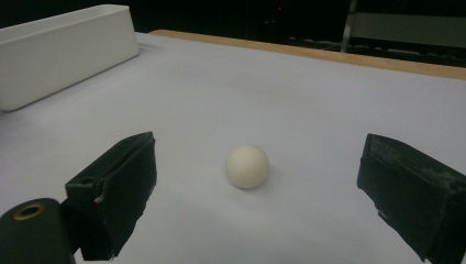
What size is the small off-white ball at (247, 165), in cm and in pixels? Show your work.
True span ~ 3.8 cm
Edge pixels: (247, 144), (247, 187)
Apparent span = 187 - 144 = 43 px
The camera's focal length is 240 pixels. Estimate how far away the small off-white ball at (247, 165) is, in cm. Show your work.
Distance = focal length * true span / apparent span = 240 * 3.8 / 43 = 21.2 cm
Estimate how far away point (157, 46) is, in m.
0.551
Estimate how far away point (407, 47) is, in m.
1.674
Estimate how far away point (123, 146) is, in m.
0.077
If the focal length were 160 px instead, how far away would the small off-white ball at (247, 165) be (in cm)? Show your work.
Distance = focal length * true span / apparent span = 160 * 3.8 / 43 = 14.1 cm
